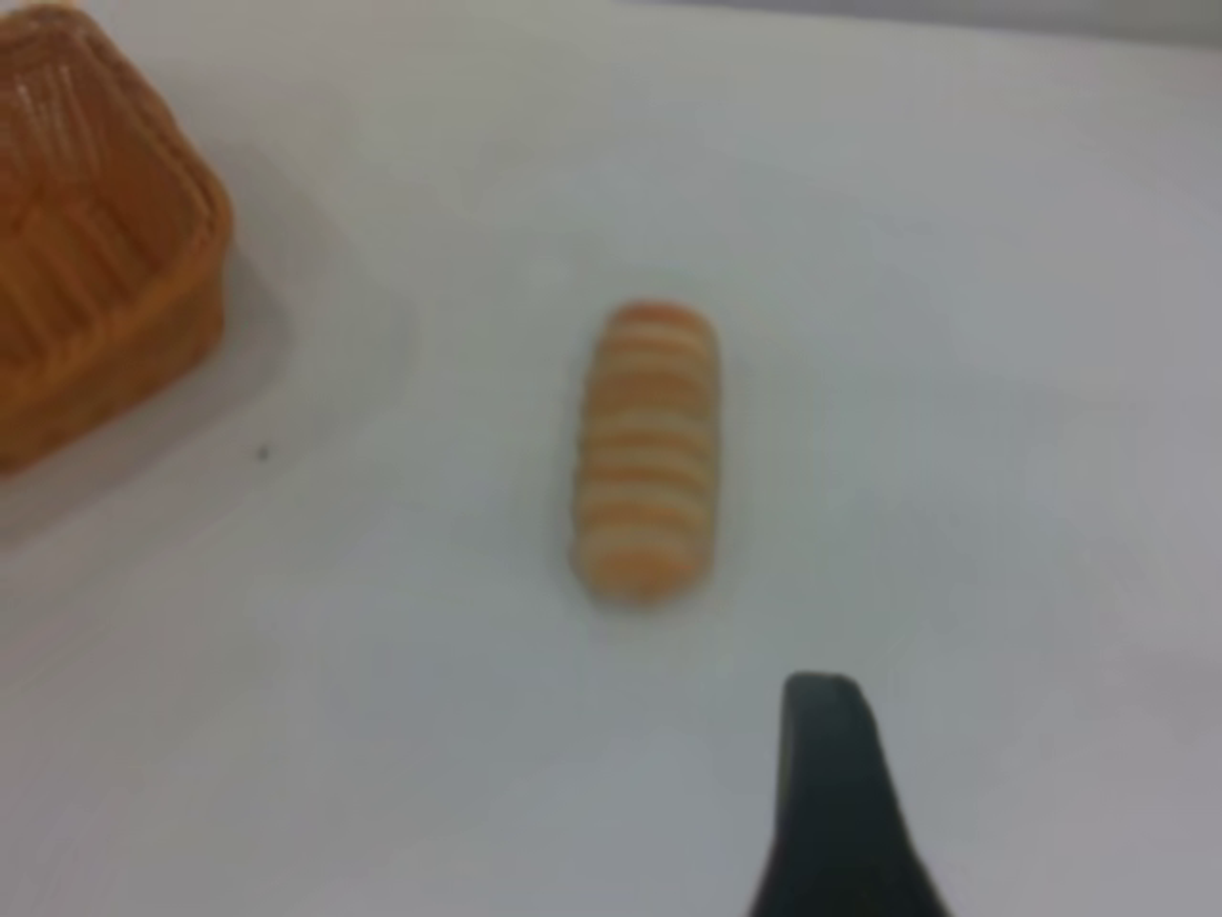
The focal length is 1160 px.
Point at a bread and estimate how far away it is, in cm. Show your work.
Location: (650, 453)
Opposite edges: (641, 603), (654, 301)
Span in pixels = sqrt((654 - 641)^2 + (603 - 301)^2) = 302 px
Physical span ≈ 14.1 cm
Distance = focal length * physical span / span in pixels = 1160 * 14.1 / 302 = 54.2 cm
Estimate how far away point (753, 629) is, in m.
0.51
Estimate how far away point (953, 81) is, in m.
0.67
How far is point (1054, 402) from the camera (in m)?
0.56
